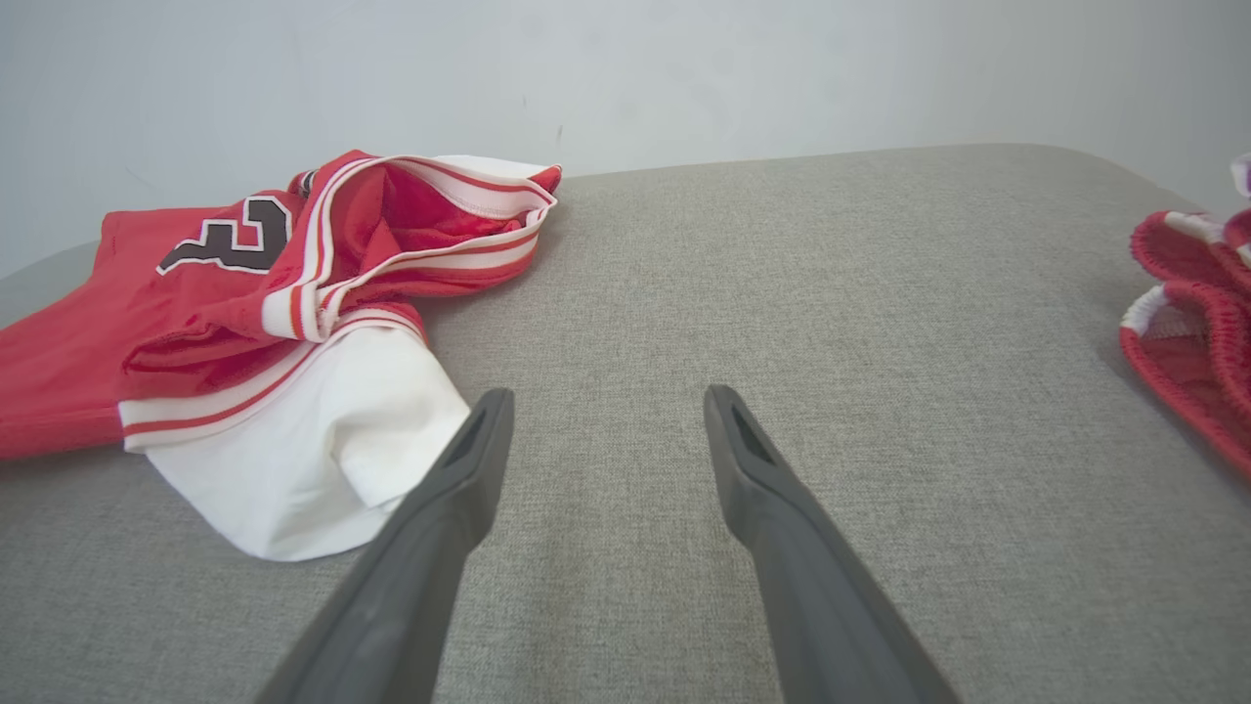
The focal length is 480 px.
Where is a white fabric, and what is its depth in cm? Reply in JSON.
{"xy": [297, 480], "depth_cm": 15.2}
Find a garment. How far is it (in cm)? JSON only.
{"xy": [232, 353], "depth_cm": 18.2}
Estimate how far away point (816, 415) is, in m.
0.174
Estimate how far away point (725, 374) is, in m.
0.192
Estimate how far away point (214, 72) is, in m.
0.517
